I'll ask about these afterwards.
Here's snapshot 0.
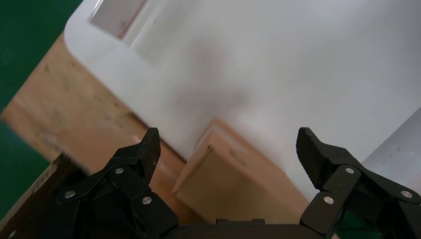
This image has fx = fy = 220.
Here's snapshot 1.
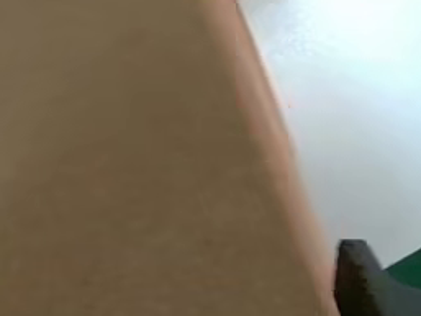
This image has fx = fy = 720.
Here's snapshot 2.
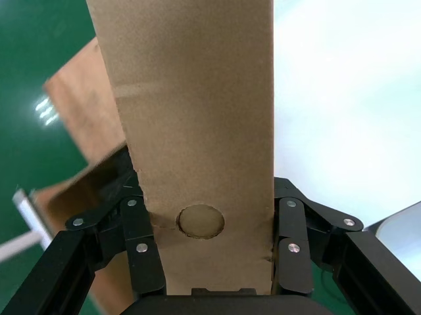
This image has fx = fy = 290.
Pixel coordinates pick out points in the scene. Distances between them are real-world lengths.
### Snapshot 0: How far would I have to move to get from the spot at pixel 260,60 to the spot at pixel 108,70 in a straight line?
0.262 m

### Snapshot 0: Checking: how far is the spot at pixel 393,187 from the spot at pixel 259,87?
0.297 m

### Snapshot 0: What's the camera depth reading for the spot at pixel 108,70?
0.371 m

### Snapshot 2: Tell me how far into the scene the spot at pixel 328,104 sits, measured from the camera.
0.568 m

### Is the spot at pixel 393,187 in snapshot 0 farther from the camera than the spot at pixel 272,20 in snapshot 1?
no

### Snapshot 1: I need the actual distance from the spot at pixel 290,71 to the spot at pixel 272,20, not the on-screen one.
0.028 m

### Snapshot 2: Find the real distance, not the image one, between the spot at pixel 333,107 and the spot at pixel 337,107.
0.008 m

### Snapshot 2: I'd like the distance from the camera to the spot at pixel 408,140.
0.577 m

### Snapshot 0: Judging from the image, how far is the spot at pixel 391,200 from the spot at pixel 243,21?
0.338 m

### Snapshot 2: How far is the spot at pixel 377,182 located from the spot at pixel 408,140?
0.095 m

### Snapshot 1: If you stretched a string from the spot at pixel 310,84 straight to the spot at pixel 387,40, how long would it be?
0.042 m

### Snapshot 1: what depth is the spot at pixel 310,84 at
0.376 m

